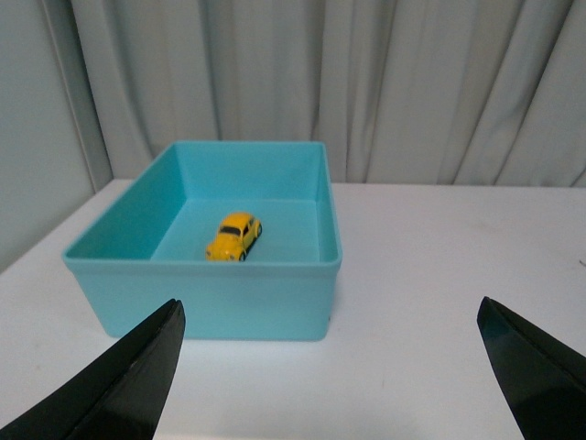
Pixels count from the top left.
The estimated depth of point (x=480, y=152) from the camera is 63.9 cm.
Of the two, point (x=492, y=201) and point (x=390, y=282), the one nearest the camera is point (x=390, y=282).
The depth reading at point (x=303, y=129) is 61.8 cm.
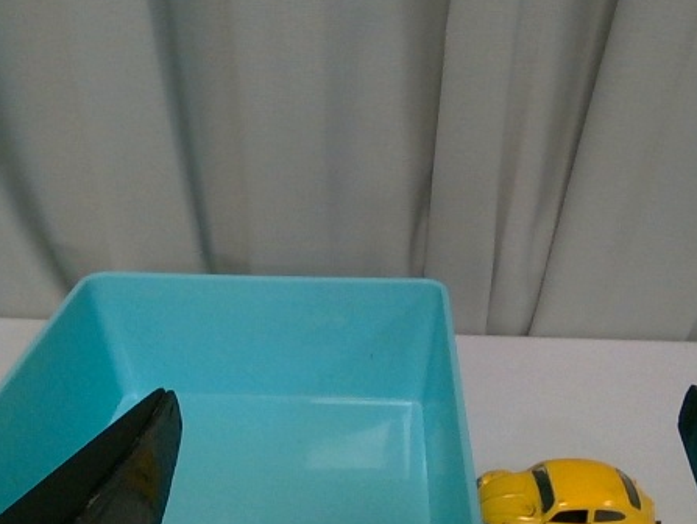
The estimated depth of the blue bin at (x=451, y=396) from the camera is 32.2 cm.
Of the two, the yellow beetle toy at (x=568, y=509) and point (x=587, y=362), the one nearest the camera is the yellow beetle toy at (x=568, y=509).
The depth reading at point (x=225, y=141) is 44.1 cm.
